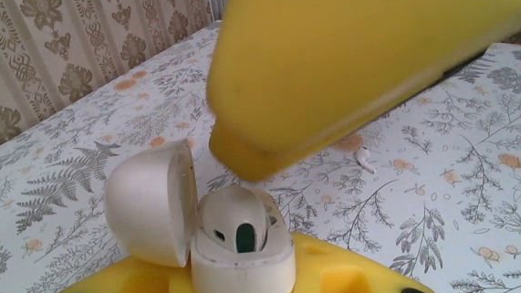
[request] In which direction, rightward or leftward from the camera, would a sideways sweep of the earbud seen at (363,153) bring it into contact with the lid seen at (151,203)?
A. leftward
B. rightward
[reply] A
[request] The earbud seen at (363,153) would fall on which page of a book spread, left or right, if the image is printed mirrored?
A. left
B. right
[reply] A
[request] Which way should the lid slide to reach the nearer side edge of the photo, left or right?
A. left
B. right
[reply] A
